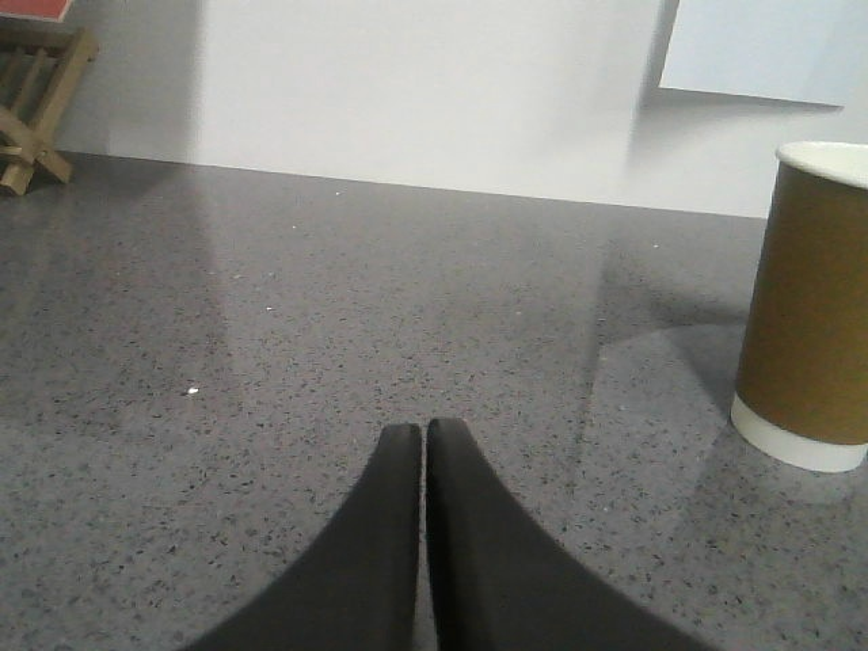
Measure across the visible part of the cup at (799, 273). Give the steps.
True size ≈ 14.2 cm
Endpoints: (799, 143), (799, 465)
Apparent size = 465 - 143 = 322 px
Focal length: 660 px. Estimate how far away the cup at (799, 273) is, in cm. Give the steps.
Distance = focal length × true size / apparent size = 660 × 14.2 / 322 = 29.1 cm
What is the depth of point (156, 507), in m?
0.238
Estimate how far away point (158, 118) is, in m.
0.665
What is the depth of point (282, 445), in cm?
27.3
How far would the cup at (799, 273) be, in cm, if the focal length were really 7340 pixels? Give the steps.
Distance = focal length × true size / apparent size = 7340 × 14.2 / 322 = 323.7 cm
